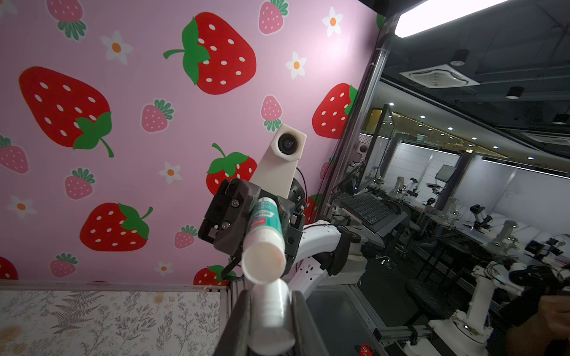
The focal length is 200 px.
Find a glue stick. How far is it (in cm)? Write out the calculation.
Location: (270, 236)
Opposite edges: (244, 240), (283, 240)
Size in pixels = 283 - 244 = 39 px
Physical size ~ 2.0 cm
Distance = focal length * physical size / size in pixels = 200 * 2.0 / 39 = 10.3 cm
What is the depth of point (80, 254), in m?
0.61
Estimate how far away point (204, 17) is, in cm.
48.5
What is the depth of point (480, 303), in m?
0.71
